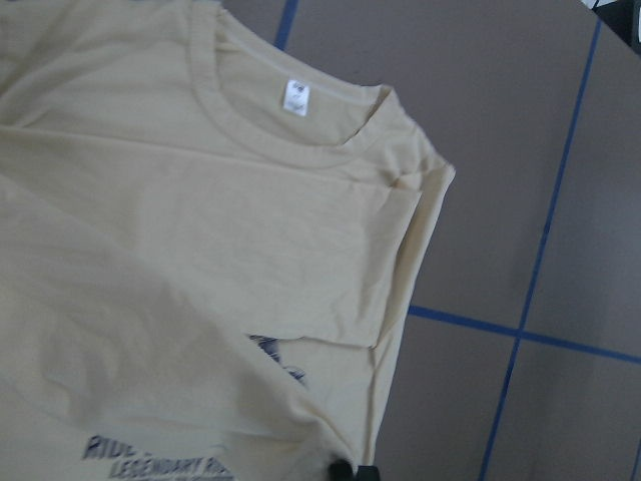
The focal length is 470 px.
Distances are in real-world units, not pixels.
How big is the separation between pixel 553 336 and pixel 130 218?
0.54 metres

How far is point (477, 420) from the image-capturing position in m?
0.55

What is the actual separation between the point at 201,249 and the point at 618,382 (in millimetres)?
693

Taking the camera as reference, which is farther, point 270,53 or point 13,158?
point 270,53

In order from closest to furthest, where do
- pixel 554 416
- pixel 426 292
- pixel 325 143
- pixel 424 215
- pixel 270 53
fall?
pixel 270 53 < pixel 325 143 < pixel 424 215 < pixel 426 292 < pixel 554 416

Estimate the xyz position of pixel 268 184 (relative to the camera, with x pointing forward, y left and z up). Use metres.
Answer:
(0.374, 0.042, 0.047)

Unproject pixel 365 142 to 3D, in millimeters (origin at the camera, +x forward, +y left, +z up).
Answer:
(419, -40, 90)

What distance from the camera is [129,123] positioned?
31.5cm

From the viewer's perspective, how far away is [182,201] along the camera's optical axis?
339mm

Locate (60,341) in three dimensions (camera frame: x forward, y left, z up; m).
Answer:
(0.215, 0.120, -0.045)

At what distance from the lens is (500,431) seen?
0.57m

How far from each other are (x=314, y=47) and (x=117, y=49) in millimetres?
155

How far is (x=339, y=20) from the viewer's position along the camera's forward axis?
1.295ft

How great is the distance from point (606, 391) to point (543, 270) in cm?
26.9

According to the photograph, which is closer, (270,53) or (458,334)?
(270,53)

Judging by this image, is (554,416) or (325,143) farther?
(554,416)

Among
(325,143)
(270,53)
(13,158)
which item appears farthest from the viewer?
(325,143)

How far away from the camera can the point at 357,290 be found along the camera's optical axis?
43.2cm

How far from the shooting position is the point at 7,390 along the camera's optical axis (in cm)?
29.0

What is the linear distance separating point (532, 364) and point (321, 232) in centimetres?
36.5

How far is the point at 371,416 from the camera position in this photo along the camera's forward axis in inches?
17.92

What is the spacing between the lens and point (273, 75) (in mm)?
368

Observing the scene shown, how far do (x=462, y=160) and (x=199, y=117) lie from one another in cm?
28.0
